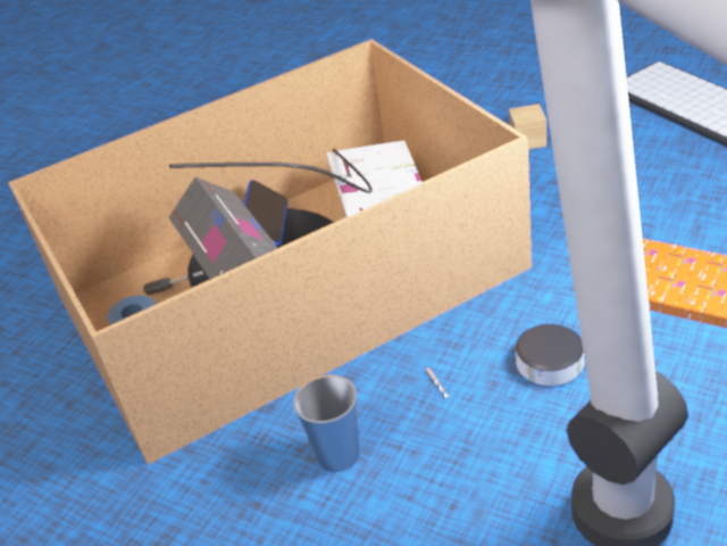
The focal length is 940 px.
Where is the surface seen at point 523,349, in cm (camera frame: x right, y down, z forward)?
(20.2, 9.7, 119.0)

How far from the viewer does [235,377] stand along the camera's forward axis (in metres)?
1.175

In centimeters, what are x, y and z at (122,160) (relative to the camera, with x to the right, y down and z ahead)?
(-35.6, -16.5, 138.5)

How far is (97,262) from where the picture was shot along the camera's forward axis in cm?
145.0

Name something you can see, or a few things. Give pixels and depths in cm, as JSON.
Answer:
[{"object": "keyboard", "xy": [707, 108], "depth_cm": 159.4}, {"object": "cup", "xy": [335, 433], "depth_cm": 107.1}, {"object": "can", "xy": [550, 354], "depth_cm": 117.8}, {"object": "screwdriver", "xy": [164, 283], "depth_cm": 140.6}]

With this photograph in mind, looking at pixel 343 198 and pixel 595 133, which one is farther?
pixel 343 198

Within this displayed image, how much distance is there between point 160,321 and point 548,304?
1.762 feet

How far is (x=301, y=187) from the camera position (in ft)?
5.179

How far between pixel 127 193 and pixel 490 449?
67.4cm

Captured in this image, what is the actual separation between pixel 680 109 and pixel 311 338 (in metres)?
0.804

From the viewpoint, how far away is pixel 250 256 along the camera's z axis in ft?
3.864

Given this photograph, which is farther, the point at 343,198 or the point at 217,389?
the point at 343,198

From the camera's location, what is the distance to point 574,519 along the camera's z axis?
1.019 meters

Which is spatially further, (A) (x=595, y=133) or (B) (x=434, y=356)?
(B) (x=434, y=356)

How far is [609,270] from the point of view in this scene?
2.621 ft

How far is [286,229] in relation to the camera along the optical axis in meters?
1.483

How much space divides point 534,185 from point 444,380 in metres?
0.444

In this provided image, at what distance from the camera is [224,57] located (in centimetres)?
203.8
